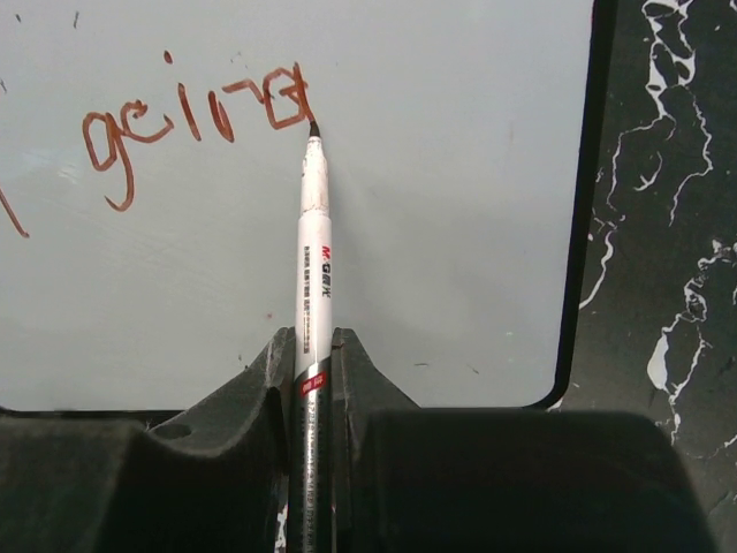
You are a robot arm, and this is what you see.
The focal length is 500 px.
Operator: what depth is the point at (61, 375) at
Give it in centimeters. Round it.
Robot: About 24 cm.
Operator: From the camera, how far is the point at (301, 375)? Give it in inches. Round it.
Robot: About 5 in.
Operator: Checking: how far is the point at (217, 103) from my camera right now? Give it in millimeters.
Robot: About 157 mm.
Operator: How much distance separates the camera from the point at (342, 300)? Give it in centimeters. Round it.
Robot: About 20 cm.
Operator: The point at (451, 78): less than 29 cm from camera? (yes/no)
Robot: Yes.
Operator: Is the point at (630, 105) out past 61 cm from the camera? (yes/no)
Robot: No.
